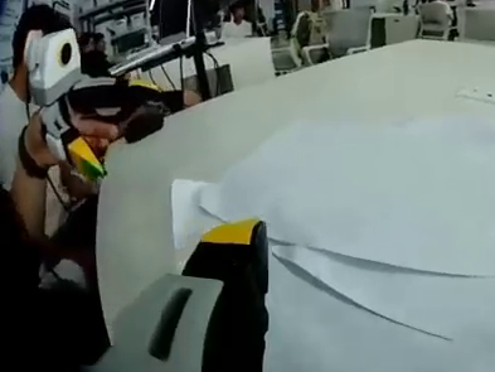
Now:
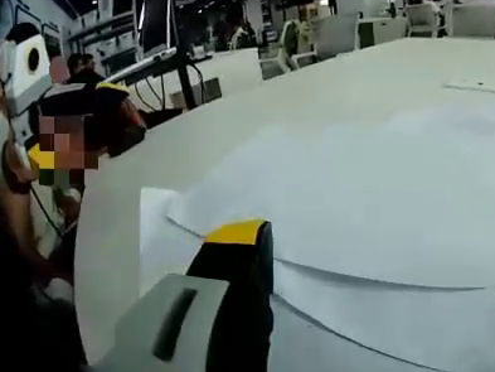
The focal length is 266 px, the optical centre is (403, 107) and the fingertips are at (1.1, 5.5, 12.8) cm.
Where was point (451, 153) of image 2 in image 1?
[461, 160]
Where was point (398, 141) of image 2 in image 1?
[413, 146]
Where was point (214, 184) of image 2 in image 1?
[240, 177]
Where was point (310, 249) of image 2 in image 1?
[338, 238]
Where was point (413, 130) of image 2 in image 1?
[426, 135]
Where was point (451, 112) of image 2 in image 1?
[461, 120]
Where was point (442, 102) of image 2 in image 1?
[453, 110]
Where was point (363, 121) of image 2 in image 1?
[380, 125]
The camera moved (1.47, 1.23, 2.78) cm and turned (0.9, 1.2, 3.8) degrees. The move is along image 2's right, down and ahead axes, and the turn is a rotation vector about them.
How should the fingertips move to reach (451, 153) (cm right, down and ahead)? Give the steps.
Same point in image 1: (461, 160)
Lens distortion: small
Corrected for the turn = (461, 160) rotated by (-0.9, -1.2, -3.8) degrees = (459, 160)
Shift in x = 459 - 451 = 8 px, too small to triangulate
Estimated depth ≈ 24.2 cm
Right of the camera ≈ 4.5 cm
Down from the camera ≈ 4.3 cm
Offset = (right, down, depth) - fingertips = (4.5, 4.3, 24.2) - (1.1, 5.5, 12.8) = (3.4, -1.2, 11.4) cm
Is that point where the fingertips would close? no
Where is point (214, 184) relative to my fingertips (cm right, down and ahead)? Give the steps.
Same point in image 1: (240, 177)
Lens distortion: too large to triangulate
Estimated depth ≈ 20.4 cm
Right of the camera ≈ -18.5 cm
Down from the camera ≈ 7.6 cm
Offset = (right, down, depth) - fingertips = (-18.5, 7.6, 20.4) - (1.1, 5.5, 12.8) = (-19.6, 2.1, 7.6) cm
Is that point where the fingertips would close? no
